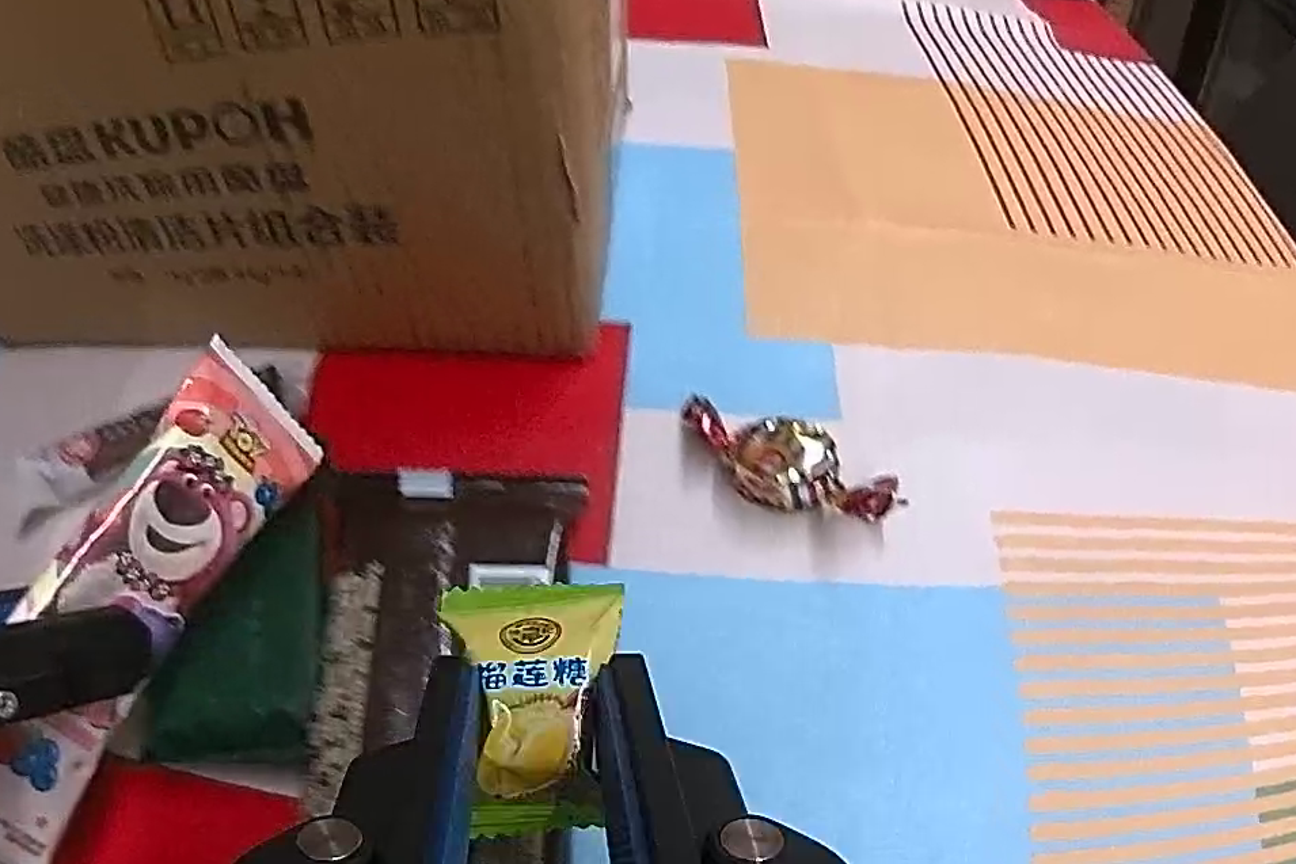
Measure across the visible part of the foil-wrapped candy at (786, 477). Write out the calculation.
Actual size ≈ 2.3 cm
Endpoints: (779, 511), (800, 420)
Apparent size = sqrt((800 - 779)^2 + (511 - 420)^2) = 93 px
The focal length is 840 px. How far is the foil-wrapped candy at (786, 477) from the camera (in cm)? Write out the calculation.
Distance from the camera = focal length * actual size / apparent size = 840 * 2.3 / 93 = 20.8 cm
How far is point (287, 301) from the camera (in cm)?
23.3
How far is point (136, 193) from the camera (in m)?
0.20
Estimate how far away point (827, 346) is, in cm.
23.5
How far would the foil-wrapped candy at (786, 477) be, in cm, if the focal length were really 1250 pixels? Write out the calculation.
Distance from the camera = focal length * actual size / apparent size = 1250 * 2.3 / 93 = 30.9 cm
